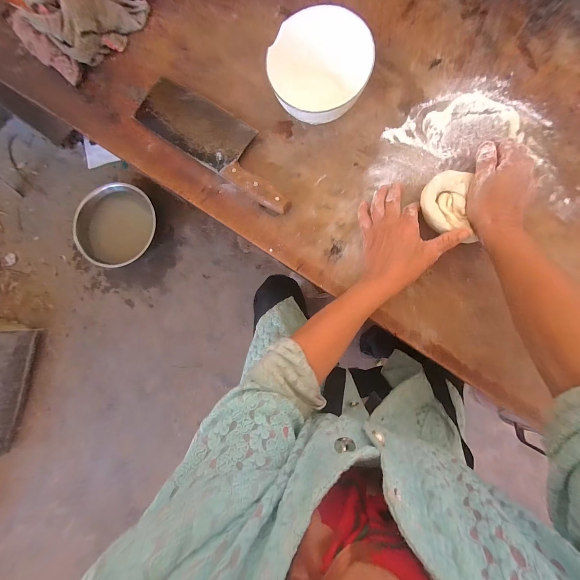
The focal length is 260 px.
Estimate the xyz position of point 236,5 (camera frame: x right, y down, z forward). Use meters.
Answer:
(-0.089, -0.472, 0.435)

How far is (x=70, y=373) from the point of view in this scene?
101.4 centimetres

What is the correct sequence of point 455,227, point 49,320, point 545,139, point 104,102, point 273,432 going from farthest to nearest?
point 49,320 → point 104,102 → point 545,139 → point 455,227 → point 273,432

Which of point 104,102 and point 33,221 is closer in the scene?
point 104,102

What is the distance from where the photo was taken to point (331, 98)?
0.354 m

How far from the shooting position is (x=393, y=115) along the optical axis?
40.8 cm

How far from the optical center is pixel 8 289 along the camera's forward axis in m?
0.954

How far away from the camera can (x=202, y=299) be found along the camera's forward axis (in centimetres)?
101.4

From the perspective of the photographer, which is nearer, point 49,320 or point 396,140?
point 396,140

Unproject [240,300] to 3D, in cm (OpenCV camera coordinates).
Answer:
(-19.7, 4.1, 105.1)

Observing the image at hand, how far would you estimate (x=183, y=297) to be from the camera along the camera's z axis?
101.0cm

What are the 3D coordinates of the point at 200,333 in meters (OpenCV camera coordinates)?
(-0.345, 0.167, 1.012)

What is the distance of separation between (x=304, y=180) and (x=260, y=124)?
4.69 inches

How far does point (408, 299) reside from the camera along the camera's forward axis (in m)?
0.383

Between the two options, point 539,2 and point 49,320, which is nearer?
point 539,2

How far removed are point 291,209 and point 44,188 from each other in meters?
1.179

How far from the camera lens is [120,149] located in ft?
1.422

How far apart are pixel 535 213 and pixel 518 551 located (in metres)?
0.406

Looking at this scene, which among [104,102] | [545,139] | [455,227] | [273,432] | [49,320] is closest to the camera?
[273,432]

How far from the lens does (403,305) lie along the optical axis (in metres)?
0.383

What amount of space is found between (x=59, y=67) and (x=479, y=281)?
0.737 m

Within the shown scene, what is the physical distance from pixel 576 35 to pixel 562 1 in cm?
6.7

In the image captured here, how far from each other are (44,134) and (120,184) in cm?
38.6
